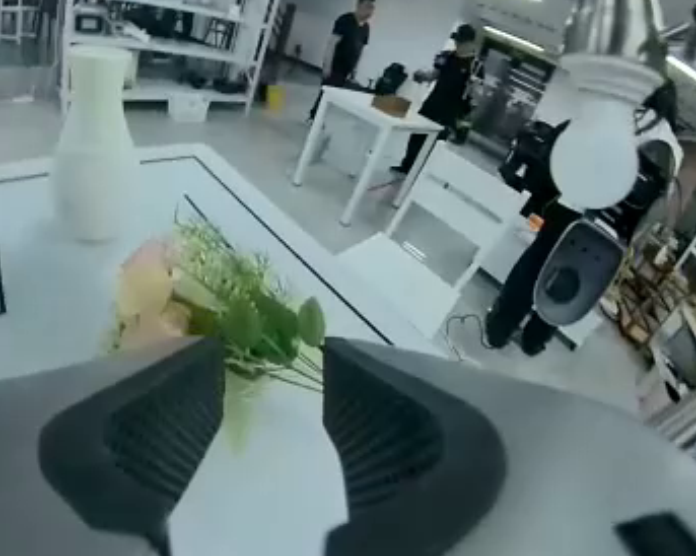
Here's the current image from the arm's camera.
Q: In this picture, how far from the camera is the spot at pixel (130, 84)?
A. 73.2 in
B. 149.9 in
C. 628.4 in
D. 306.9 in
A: A. 73.2 in
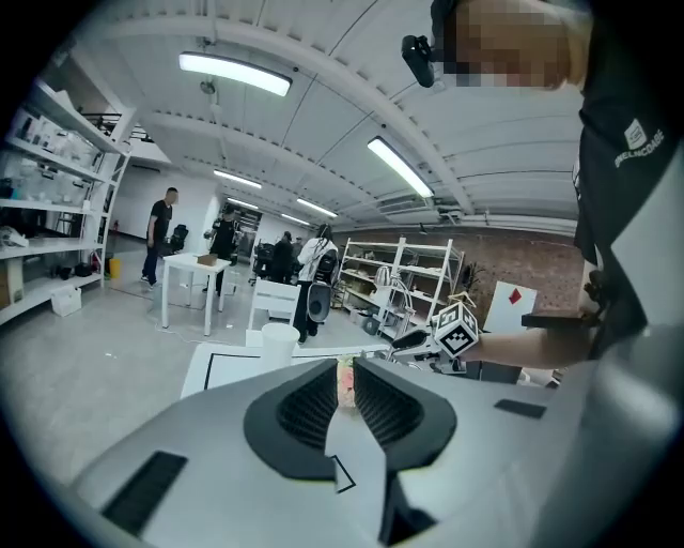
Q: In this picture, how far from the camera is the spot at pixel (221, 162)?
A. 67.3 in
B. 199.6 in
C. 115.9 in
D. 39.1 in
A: C. 115.9 in
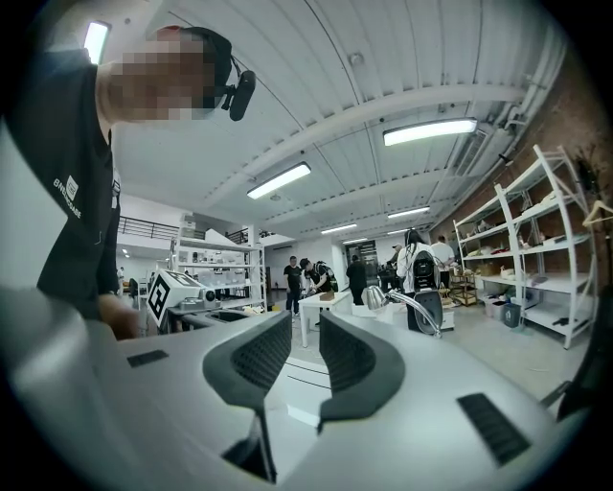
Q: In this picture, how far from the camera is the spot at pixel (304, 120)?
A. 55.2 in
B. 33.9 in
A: A. 55.2 in
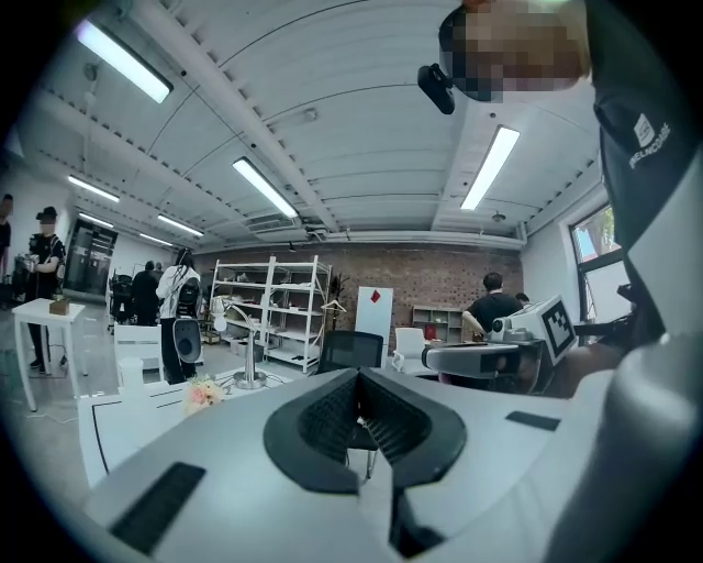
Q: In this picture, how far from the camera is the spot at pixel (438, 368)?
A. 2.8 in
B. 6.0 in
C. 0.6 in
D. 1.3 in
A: B. 6.0 in
